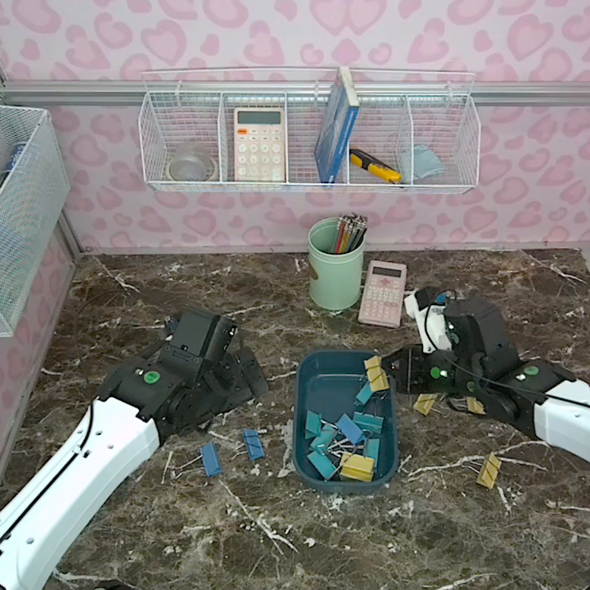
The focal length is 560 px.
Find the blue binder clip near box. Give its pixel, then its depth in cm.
(251, 438), 94.0 cm
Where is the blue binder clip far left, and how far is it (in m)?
(211, 452), 0.921 m
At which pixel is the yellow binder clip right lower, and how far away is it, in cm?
(489, 472), 89.2 cm
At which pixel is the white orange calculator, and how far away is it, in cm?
(258, 132), 95.4 cm
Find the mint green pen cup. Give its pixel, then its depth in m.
(337, 283), 1.114 m
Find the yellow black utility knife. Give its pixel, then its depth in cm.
(362, 158), 99.8 cm
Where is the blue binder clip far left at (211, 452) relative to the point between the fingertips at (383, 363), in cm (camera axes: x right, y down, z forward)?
-27.5, 15.7, 7.4
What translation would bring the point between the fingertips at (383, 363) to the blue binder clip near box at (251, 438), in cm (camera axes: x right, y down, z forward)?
-21.0, 13.8, 9.4
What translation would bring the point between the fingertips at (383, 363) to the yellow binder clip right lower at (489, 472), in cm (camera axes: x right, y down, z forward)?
17.6, 18.1, 4.6
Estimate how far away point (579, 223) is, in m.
1.225
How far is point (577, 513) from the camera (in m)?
0.865
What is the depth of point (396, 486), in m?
0.894
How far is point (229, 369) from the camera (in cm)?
71.7
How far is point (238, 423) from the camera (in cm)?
97.1
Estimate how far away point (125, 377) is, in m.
0.549
